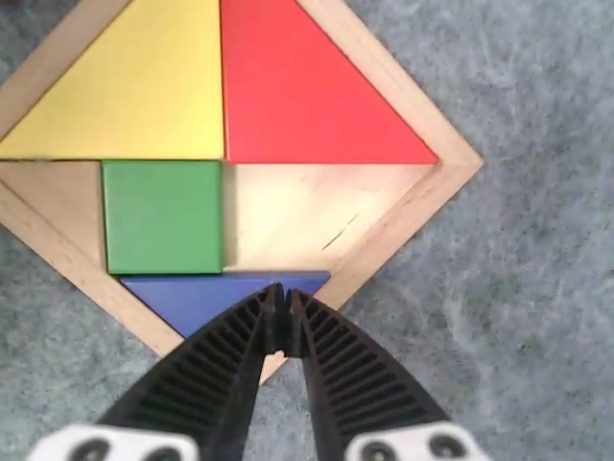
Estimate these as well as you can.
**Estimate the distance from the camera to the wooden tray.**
~14.9 cm

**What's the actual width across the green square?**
~3.6 cm

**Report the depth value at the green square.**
~13.7 cm

